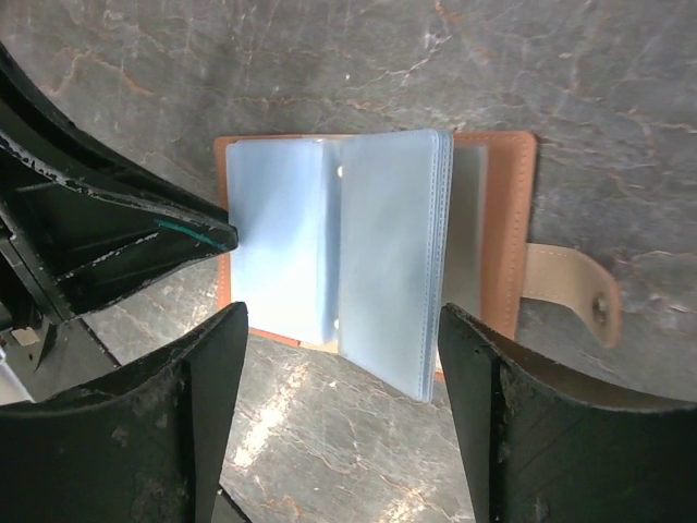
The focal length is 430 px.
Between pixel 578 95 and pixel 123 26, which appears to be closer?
pixel 578 95

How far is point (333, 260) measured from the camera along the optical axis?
0.197 metres

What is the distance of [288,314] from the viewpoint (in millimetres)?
214

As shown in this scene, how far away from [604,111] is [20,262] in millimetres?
219

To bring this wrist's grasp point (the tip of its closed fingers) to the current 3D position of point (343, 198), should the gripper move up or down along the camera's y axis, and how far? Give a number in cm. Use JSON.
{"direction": "up", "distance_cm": 4.6}

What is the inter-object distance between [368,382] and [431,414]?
33 mm

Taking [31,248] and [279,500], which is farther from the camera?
[279,500]

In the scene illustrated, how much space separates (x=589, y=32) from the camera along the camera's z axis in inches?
5.68

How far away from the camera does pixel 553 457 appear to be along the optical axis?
68mm

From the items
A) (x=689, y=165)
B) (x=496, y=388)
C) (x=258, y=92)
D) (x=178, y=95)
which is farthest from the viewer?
(x=178, y=95)

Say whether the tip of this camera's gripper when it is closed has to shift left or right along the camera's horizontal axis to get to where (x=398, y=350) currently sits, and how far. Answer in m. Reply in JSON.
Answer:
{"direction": "right", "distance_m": 0.022}

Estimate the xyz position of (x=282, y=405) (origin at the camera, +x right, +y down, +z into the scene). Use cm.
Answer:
(-3.6, 8.0, 24.0)

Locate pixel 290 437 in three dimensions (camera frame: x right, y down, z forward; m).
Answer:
(-0.032, 0.099, 0.241)

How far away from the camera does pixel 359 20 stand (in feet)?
0.599

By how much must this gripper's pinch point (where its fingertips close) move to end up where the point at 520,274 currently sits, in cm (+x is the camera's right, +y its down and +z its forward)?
(7.0, -1.3, 1.7)

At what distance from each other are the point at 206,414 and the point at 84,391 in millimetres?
34

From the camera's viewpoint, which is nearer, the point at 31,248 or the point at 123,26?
the point at 31,248

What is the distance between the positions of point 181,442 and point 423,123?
5.73 inches

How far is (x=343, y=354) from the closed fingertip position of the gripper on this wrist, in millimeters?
57

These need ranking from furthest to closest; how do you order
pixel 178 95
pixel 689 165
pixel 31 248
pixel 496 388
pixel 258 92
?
pixel 178 95 > pixel 258 92 > pixel 31 248 > pixel 689 165 > pixel 496 388

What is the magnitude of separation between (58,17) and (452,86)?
0.908ft

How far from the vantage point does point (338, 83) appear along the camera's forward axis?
19.2 cm

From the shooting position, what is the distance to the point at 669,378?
0.489ft

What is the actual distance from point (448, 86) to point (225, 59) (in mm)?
121

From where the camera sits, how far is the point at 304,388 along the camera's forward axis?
0.230 m

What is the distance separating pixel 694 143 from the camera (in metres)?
0.136

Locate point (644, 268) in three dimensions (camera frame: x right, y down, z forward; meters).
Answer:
(0.104, 0.002, 0.147)
